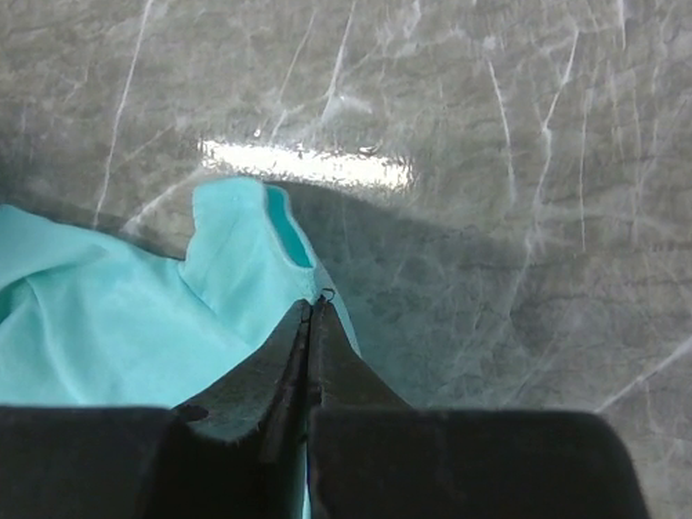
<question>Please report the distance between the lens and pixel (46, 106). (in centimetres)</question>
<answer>Maybe 31.2 centimetres.</answer>
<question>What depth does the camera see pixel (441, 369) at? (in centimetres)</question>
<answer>Maybe 23.5 centimetres.</answer>
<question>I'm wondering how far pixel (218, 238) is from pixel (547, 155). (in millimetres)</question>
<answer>roughly 151 millimetres</answer>
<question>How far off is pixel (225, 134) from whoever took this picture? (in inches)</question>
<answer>Roughly 10.5 inches from the viewpoint.</answer>
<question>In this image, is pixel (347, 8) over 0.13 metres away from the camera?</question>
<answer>Yep.</answer>
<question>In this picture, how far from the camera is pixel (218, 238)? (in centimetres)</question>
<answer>Approximately 26.0 centimetres.</answer>
